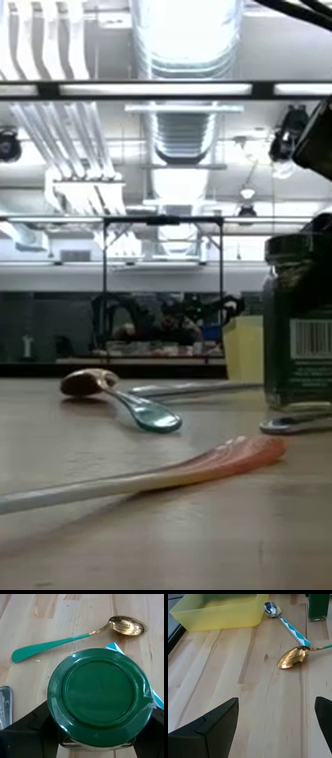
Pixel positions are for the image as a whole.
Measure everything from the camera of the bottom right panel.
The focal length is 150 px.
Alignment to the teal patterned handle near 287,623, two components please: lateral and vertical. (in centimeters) Right by 4.5 cm and up by 5.7 cm
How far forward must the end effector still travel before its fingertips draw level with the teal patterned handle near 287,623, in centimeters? Approx. 26.9 cm
